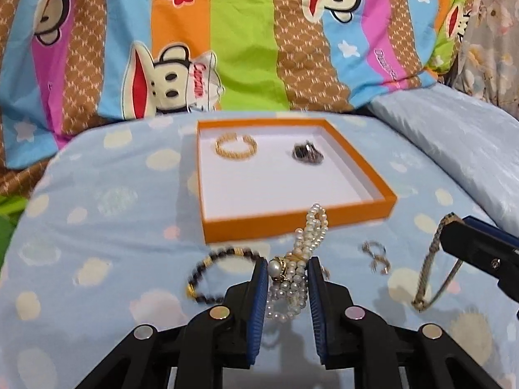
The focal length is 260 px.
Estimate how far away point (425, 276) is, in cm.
14.6
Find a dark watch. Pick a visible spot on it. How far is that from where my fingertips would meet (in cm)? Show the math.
Where the fingertips would meet: pixel (285, 264), depth ~ 13.1 cm
Dark watch: pixel (307, 153), depth ~ 34.8 cm
Forward = object depth - fingertip depth = 34.8 - 13.1 = 21.7 cm
Right of the fingertips ~ 3.0 cm
Down from the fingertips ~ -9.6 cm
Straight-line distance = sqrt(forward**2 + right**2 + down**2) = sqrt(21.7**2 + 3.0**2 + (-9.6)**2) = 23.9 cm
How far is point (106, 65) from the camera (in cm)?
38.4
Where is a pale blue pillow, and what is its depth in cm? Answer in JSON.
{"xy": [494, 161], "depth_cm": 41.7}
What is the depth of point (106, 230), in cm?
21.7
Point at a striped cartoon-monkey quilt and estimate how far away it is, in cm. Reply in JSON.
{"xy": [245, 33], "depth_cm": 47.0}
